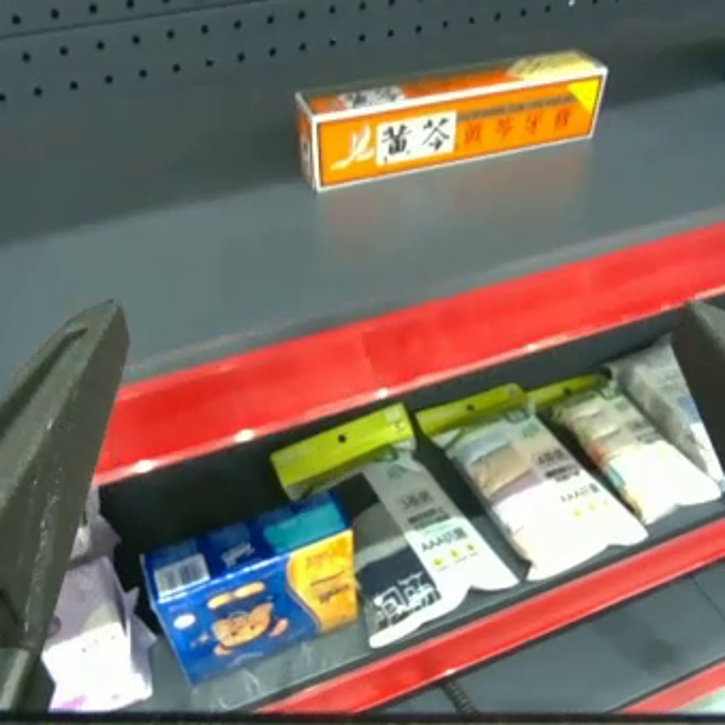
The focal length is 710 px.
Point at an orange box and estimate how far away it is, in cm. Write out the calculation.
Position in the image: (388, 127)
Edge pixels: (447, 71), (461, 160)
Apparent size = sqrt((461 - 447)^2 + (160 - 71)^2) = 90 px
True size: about 5.2 cm
Depth = focal length * true size / apparent size = 710 * 5.2 / 90 = 41.0 cm
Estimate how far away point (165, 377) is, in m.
0.307
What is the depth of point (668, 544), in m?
0.702
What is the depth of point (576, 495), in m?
0.712
